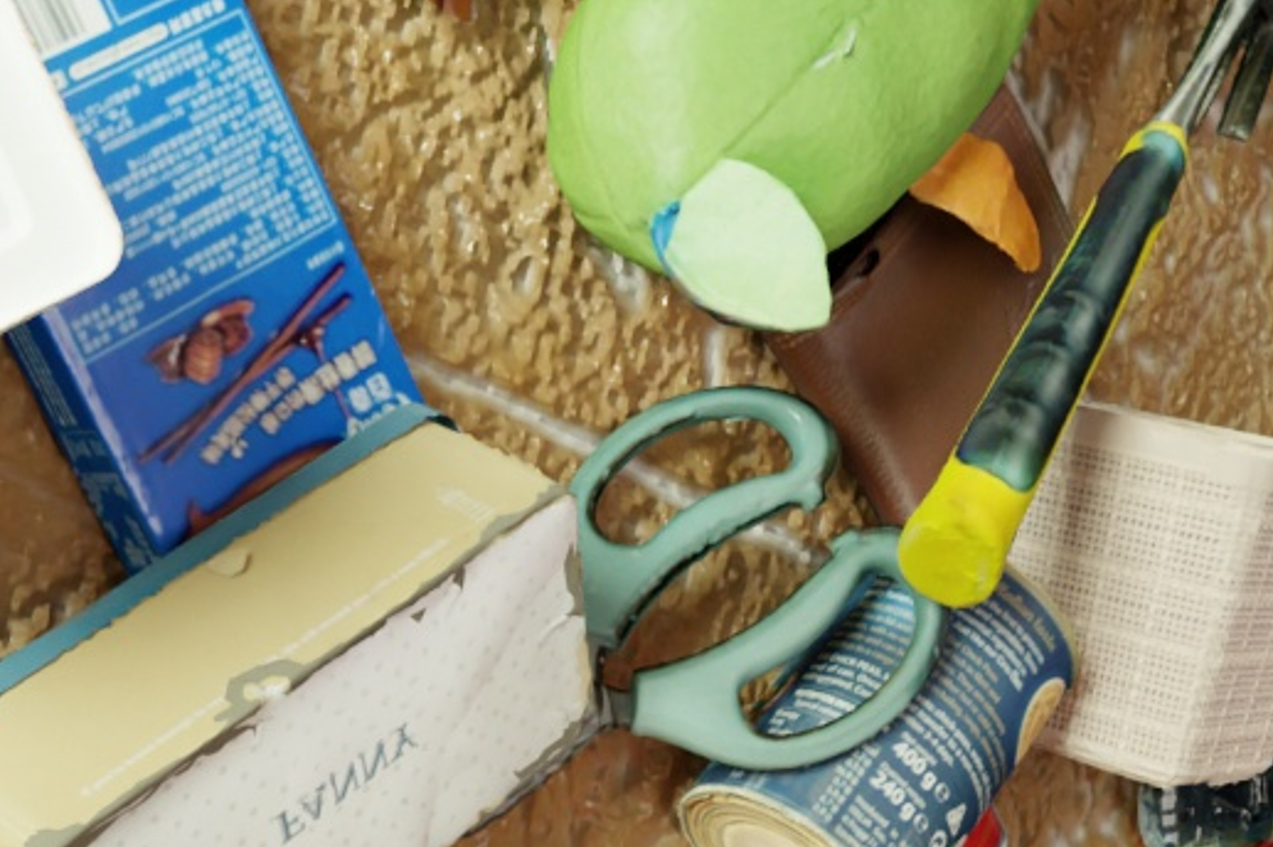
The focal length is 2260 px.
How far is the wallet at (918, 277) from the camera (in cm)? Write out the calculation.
Edges: (1035, 130), (799, 394)
True span ≈ 11.2 cm
Span in pixels = √((1035 − 799)² + (394 − 130)²) = 354 px
Depth = focal length × true span ÷ span in pixels = 2260 × 11.2 ÷ 354 = 71.5 cm
